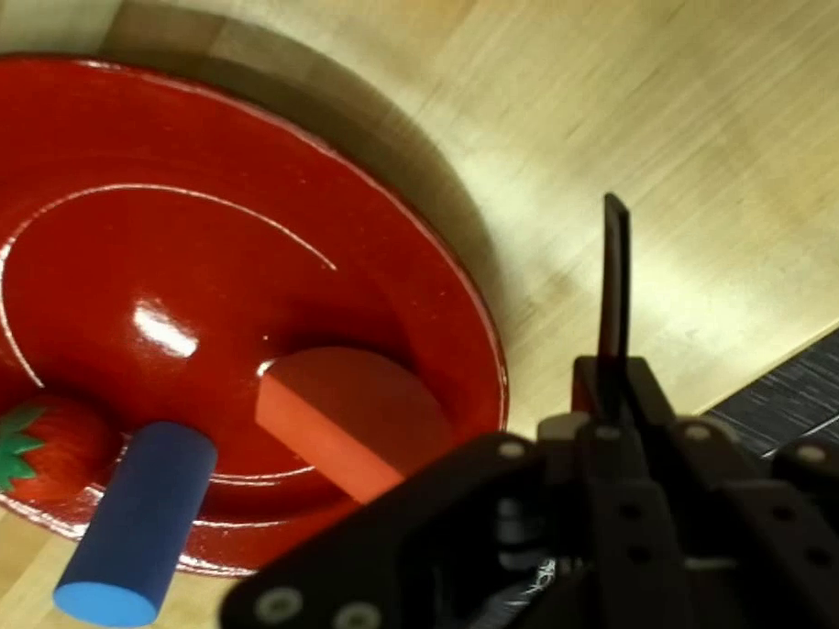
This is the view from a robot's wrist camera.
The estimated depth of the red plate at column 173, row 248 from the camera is 0.249 metres.
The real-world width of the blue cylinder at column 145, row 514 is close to 0.039 metres.
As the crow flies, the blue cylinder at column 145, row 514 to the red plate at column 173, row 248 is 0.111 metres.
